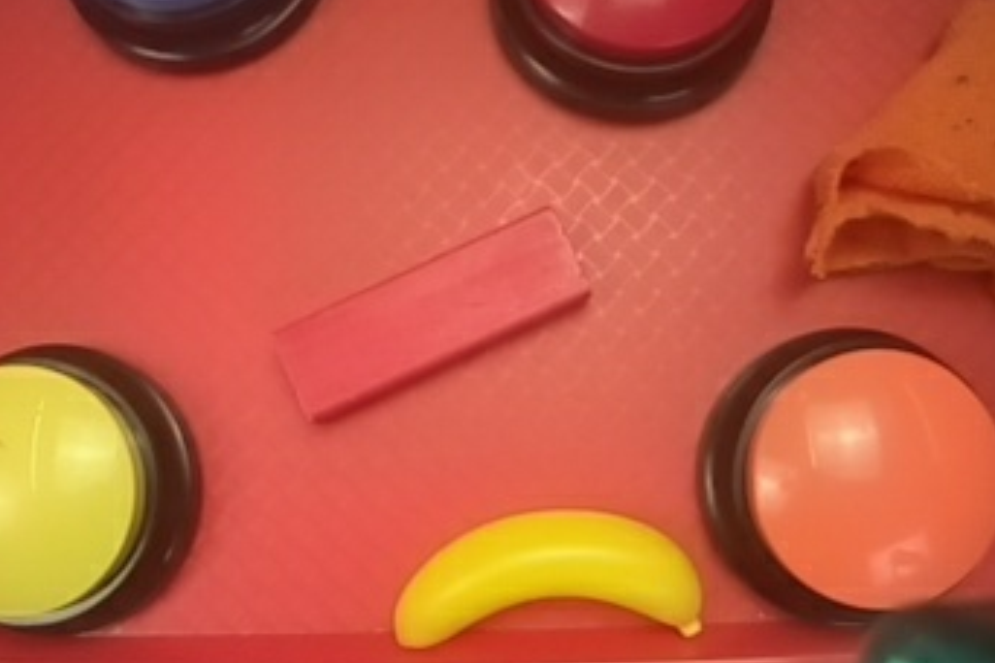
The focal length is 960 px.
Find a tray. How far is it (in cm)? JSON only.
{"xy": [210, 199], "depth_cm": 29.3}
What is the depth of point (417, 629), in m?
0.273
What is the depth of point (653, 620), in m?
0.285
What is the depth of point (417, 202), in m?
0.295
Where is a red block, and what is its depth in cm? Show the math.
Location: (432, 312)
Edges: (290, 380), (570, 252)
Size in pixels = √((570 - 290)² + (380 - 252)²) = 308 px
True size ≈ 9.0 cm
Depth = focal length · true size / size in pixels = 960 · 9.0 / 308 = 28.1 cm
